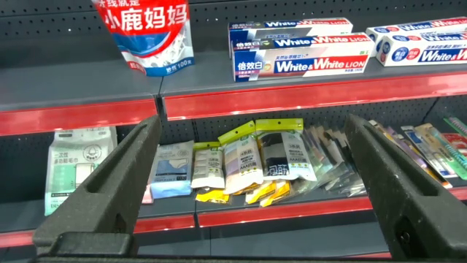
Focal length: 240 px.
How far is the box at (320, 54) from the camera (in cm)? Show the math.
Actual span ≈ 22.3 cm
Opposite edges: (232, 62), (369, 51)
Span in pixels = sqrt((369 - 232)^2 + (62 - 51)^2) = 137 px
Distance = focal length * actual span / span in pixels = 240 * 22.3 / 137 = 39.1 cm
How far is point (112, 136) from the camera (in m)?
0.75
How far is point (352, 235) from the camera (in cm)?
100.5
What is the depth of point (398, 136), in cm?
87.3
